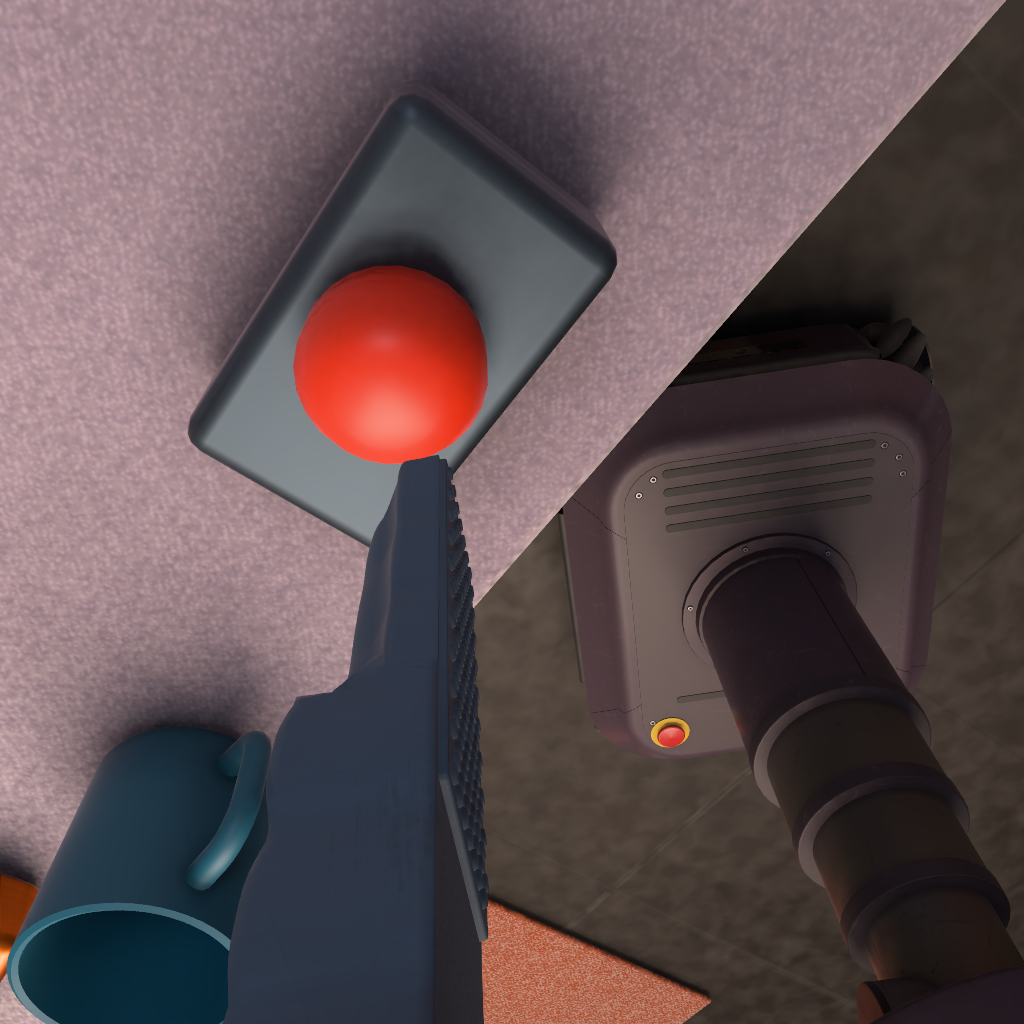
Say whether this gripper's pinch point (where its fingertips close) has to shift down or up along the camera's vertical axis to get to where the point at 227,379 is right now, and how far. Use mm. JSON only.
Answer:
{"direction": "up", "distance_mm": 43}

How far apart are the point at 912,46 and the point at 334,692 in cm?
28.0

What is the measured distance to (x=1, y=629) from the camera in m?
0.385

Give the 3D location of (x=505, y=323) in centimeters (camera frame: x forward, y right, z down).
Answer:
(27.9, -0.2, -5.6)

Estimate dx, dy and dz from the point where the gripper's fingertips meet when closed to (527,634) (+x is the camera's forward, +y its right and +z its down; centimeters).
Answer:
(110.1, 3.2, 16.8)

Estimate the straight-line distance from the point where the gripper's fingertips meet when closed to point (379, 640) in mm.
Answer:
59

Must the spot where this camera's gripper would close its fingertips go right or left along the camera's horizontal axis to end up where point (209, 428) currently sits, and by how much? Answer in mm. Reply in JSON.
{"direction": "left", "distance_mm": 84}

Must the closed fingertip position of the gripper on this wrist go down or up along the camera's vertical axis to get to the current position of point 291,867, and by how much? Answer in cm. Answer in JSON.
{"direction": "down", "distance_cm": 3.7}

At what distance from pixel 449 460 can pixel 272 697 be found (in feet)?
0.556

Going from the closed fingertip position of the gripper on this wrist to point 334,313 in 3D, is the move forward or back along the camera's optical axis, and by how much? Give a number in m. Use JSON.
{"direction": "forward", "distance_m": 0.050}

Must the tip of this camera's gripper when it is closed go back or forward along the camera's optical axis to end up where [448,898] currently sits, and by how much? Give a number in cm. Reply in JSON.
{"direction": "back", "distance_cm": 9.3}

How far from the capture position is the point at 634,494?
38.23 inches

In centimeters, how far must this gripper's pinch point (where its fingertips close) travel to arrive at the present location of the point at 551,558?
104.3

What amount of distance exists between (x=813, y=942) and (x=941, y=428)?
3.668 feet

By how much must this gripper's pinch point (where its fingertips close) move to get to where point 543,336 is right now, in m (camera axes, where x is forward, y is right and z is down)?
(0.079, 0.020, -0.056)

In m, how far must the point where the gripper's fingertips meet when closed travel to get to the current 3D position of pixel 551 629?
1.113

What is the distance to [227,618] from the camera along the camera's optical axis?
38.8 cm

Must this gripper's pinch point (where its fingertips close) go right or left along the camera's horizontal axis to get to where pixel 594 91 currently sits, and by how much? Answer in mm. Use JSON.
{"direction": "right", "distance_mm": 37}

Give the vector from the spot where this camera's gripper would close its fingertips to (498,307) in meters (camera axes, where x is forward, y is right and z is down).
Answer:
(0.073, 0.007, -0.063)

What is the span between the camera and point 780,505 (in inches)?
38.88
